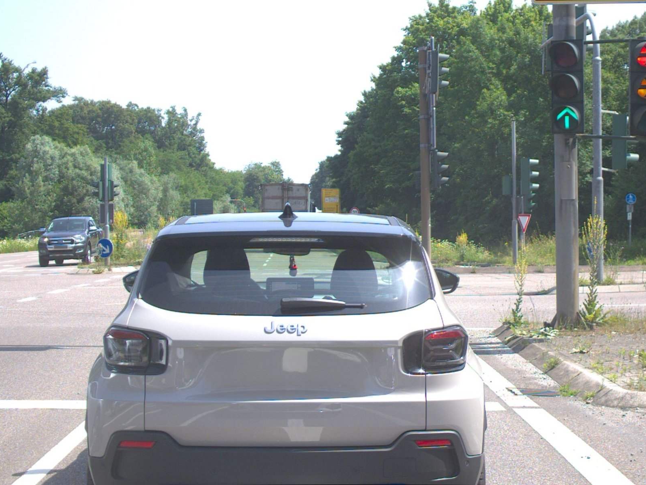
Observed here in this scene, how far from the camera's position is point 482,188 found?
70.4 meters

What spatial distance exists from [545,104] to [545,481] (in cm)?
5680

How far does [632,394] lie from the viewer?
11170 mm

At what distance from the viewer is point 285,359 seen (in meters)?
5.57

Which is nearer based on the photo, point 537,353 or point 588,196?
point 537,353

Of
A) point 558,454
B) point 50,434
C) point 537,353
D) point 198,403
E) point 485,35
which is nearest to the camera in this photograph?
point 198,403

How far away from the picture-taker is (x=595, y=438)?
9.68m

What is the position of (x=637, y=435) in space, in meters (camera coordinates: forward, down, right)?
(9.80, 1.36, 2.23)

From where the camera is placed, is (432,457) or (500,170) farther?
(500,170)

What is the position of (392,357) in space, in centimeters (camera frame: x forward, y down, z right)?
(555, 46, 28)

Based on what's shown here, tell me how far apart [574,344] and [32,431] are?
23.6ft

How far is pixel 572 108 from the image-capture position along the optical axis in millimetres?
64508

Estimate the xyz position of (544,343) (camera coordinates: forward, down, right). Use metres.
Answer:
(15.67, 1.14, 2.51)

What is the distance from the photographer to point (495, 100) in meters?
68.2

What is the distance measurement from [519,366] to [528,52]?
56.7m

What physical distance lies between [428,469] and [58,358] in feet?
33.3

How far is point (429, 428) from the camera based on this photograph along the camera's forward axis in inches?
220

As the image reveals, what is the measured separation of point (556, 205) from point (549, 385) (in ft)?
178

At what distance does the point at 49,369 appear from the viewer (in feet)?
45.8

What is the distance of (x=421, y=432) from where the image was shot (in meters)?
5.57

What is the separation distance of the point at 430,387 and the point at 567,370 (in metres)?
8.09

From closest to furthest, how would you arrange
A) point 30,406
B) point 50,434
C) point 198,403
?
point 198,403, point 50,434, point 30,406

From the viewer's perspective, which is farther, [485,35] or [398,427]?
[485,35]
